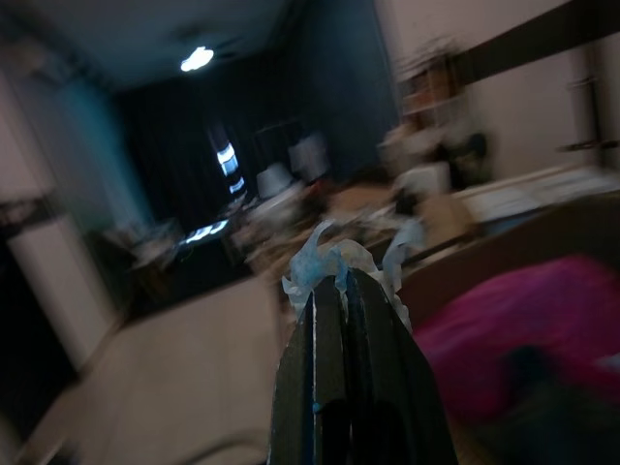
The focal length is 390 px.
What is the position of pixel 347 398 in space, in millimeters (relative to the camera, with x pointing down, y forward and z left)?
(30, 69, -7)

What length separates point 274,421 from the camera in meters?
0.069

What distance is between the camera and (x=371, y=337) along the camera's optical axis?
77mm

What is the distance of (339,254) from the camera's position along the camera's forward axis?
12.0cm

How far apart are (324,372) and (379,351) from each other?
0.012 m

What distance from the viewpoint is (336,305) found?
91mm

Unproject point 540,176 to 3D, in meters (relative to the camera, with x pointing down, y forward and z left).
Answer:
(-0.130, 0.940, -0.570)

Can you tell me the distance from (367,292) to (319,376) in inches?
1.07

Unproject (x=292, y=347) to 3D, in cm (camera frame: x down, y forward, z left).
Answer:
(2.5, 8.2, 0.4)

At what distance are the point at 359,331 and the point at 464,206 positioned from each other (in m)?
0.879

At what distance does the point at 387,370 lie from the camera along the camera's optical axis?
0.072 meters

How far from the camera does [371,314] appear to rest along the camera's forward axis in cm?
8.4

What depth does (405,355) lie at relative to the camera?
0.251 feet

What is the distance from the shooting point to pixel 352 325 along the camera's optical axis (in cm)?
8.7

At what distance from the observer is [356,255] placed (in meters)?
0.125
